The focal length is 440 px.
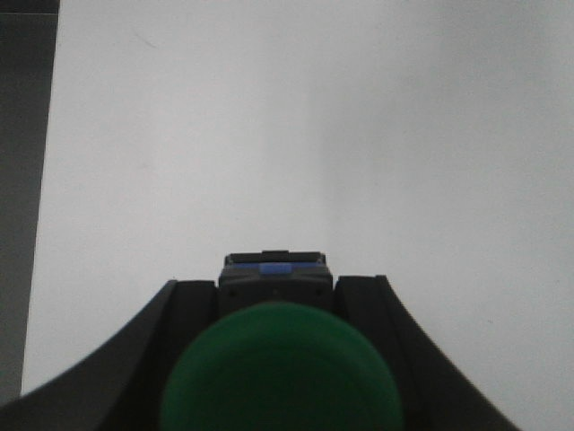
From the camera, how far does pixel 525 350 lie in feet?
0.761

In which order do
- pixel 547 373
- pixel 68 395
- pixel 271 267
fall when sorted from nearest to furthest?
pixel 68 395 < pixel 271 267 < pixel 547 373

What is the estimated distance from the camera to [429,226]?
24.0 centimetres

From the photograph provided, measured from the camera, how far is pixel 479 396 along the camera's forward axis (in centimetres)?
7.3

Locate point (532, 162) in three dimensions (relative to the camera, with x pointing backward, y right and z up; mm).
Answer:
(-244, 140, 18)

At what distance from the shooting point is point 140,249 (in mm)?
241

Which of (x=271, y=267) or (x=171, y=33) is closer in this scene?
(x=271, y=267)

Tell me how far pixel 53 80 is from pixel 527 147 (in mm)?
267

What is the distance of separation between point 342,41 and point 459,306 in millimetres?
159

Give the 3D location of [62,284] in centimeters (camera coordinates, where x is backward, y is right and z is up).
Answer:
(-24.0, -11.5, -4.7)

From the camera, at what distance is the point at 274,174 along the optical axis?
0.245 meters

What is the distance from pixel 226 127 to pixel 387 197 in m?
0.097

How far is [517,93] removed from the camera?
0.817ft

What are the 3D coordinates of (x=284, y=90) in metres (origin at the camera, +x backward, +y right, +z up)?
(-0.251, 0.005, 0.060)

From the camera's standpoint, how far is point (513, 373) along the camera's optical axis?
23.1cm

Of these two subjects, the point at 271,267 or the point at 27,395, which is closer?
the point at 27,395

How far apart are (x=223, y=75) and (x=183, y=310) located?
179 mm

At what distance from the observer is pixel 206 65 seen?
254mm

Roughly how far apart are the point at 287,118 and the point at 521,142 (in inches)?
5.09

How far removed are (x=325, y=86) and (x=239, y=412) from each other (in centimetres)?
20.9

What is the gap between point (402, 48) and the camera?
0.832ft

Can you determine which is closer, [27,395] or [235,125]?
[27,395]

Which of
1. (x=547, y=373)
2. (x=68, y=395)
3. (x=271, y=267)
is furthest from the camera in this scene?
(x=547, y=373)
